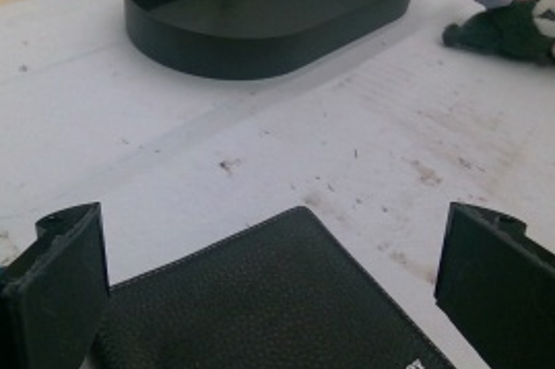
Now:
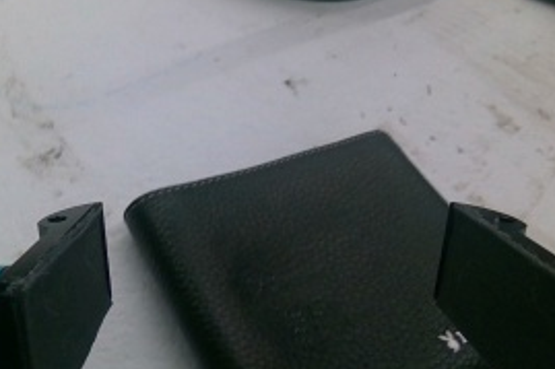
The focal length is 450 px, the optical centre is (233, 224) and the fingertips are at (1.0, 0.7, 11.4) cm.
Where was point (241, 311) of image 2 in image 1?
out of view
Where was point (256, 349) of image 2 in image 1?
out of view
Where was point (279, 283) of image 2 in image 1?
[202, 368]
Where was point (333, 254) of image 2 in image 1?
[254, 334]
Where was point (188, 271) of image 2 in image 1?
[120, 367]
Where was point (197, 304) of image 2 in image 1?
out of view
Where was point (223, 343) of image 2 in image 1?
out of view
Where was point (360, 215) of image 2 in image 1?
[279, 292]
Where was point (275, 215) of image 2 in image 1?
[200, 303]
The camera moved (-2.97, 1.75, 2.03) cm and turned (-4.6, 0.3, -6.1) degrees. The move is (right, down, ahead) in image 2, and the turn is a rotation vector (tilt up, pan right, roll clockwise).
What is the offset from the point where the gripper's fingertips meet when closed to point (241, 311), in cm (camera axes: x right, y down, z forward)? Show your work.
In image 1: out of view, so can't triangulate
Depth ≈ 12.9 cm
Right of the camera = (x − centre x) × depth / focal length = (241 − 233) × 12.9 / 450 = 0.2 cm
Down from the camera = (y − centre y) × depth / focal length = (311 − 224) × 12.9 / 450 = 2.5 cm
From the fingertips = (right, down, depth) − fingertips = (0.2, 2.5, 12.9) − (1.0, 0.7, 11.4) = (-0.8, 1.8, 1.5) cm
Would closing now pinch that exact spot? no
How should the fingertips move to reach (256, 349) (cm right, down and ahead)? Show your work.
In image 1: out of view, so can't triangulate
Depth ≈ 12.3 cm
Right of the camera = (x − centre x) × depth / focal length = (256 − 233) × 12.3 / 450 = 0.6 cm
Down from the camera = (y − centre y) × depth / focal length = (349 − 224) × 12.3 / 450 = 3.4 cm
From the fingertips = (right, down, depth) − fingertips = (0.6, 3.4, 12.3) − (1.0, 0.7, 11.4) = (-0.4, 2.7, 0.9) cm
Would closing now pinch that exact spot? no
